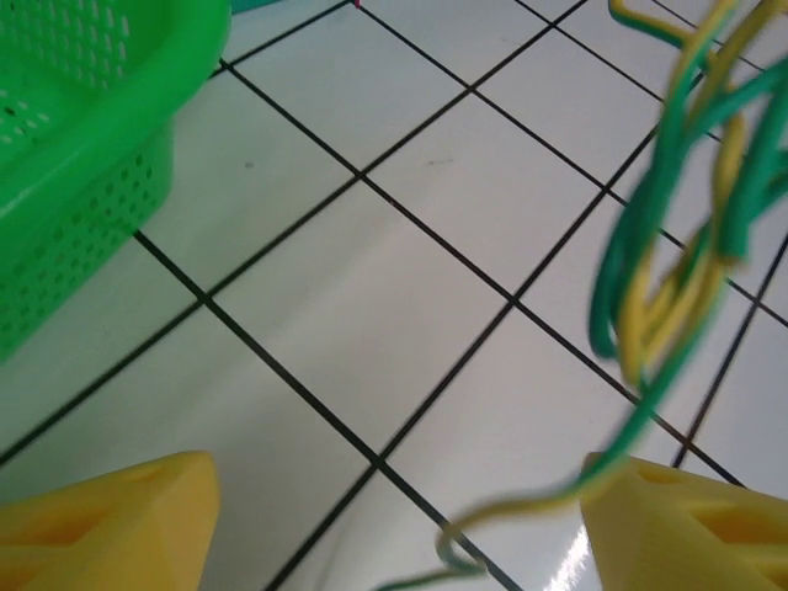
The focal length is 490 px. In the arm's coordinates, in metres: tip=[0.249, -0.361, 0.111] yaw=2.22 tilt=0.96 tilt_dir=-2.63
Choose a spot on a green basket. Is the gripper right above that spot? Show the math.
Green basket: pixel (96, 73)
Where the gripper would land: (345, 513)
Offset right in the picture ≈ -0.123 m
Offset up in the picture ≈ 0.176 m
Picture right, in the arm's axes = (cos(yaw), sin(yaw)) = (cos(2.22), sin(2.22)) = (-0.605, 0.797)
Picture up, in the arm's axes = (-sin(yaw), cos(yaw)) = (-0.797, -0.605)
Move = offset right × picture right + offset up × picture up = -0.123 × (-0.605, 0.797) + 0.176 × (-0.797, -0.605) = (-0.066, -0.205) m
New position = tip + move = (0.249, -0.361) + (-0.066, -0.205) = (0.183, -0.566) m
Length of the move = √((-0.066)² + (-0.205)²) = 0.215 m
Lined up (within 0.02 m)? 0.215 ≥ 0.02, so no
